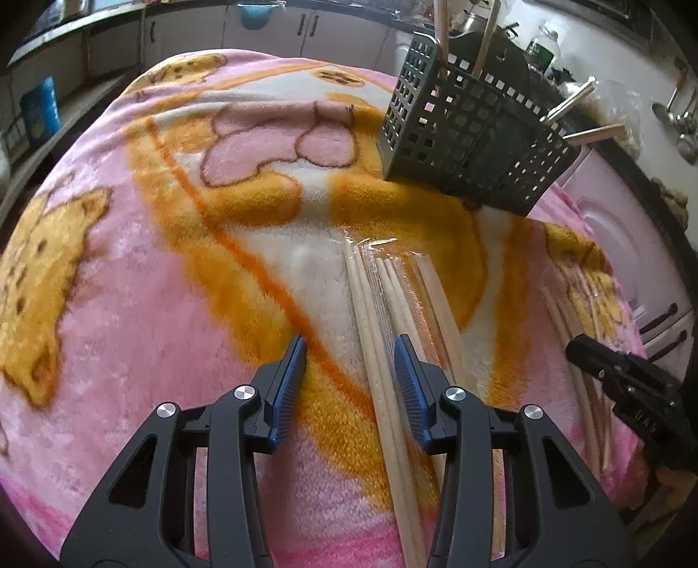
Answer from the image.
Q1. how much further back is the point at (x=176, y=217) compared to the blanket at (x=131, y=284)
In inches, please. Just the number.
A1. 1.1

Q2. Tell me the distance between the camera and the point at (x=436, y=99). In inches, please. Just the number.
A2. 6.0

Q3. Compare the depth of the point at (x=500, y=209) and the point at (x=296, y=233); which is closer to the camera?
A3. point at (x=296, y=233)

